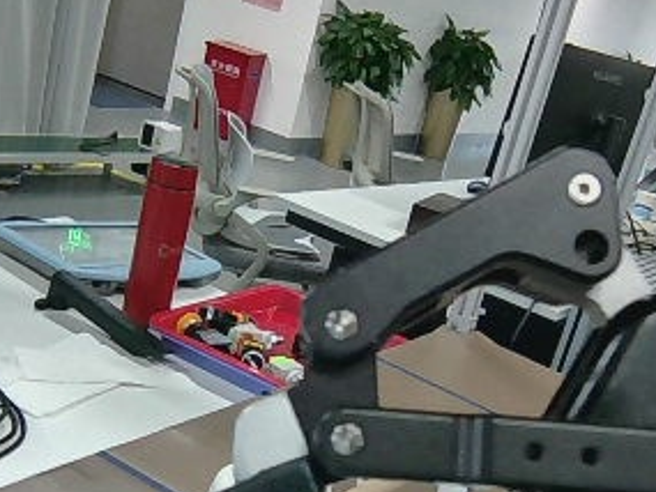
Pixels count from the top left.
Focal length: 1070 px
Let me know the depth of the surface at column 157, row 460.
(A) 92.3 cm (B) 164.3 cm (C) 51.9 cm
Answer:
A
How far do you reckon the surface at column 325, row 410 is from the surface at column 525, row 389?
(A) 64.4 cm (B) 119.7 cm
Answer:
B
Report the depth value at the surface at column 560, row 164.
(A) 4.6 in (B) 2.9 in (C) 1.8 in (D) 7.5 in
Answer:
D
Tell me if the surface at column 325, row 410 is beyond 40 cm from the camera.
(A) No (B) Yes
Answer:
A
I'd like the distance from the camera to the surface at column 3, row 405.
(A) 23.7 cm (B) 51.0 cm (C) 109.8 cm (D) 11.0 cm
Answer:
C
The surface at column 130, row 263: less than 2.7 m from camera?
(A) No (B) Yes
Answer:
B
